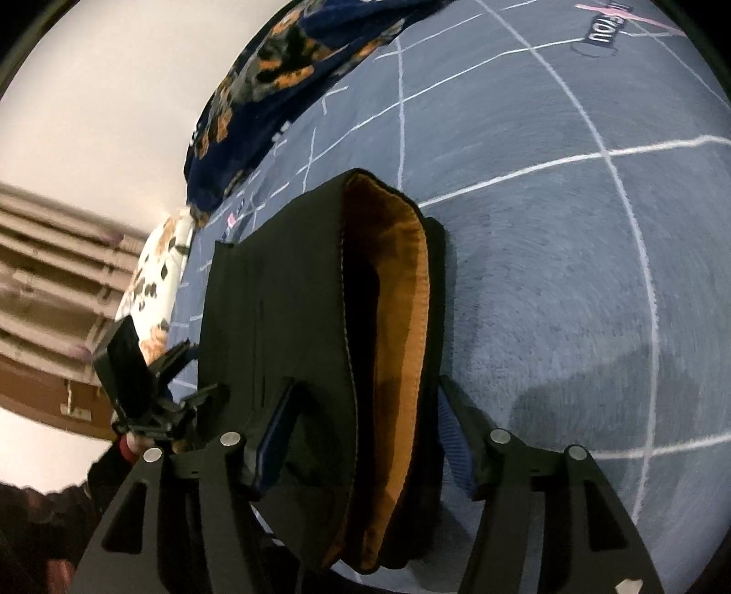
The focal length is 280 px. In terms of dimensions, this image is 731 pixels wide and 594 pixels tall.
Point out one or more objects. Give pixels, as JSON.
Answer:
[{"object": "pants", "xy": [283, 293]}]

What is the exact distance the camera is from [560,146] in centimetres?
9.7

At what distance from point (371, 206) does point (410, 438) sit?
0.311 feet

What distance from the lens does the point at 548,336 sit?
0.09 m

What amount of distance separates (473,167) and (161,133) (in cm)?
85.6

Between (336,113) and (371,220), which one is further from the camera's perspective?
(336,113)

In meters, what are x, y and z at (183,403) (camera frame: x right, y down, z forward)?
(-0.177, 0.091, 0.225)

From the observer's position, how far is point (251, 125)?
371 mm

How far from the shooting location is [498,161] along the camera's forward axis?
0.12 meters

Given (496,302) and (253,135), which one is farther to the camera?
(253,135)

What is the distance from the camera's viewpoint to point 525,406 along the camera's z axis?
0.299ft

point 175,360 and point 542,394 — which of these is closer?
point 542,394

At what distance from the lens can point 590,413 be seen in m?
0.07

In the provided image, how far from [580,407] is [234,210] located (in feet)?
1.82

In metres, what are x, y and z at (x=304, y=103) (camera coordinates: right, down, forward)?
(-0.093, -0.321, 0.343)

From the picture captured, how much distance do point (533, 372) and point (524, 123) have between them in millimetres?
132

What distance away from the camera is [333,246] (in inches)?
4.00

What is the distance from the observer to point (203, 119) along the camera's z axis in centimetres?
48.7
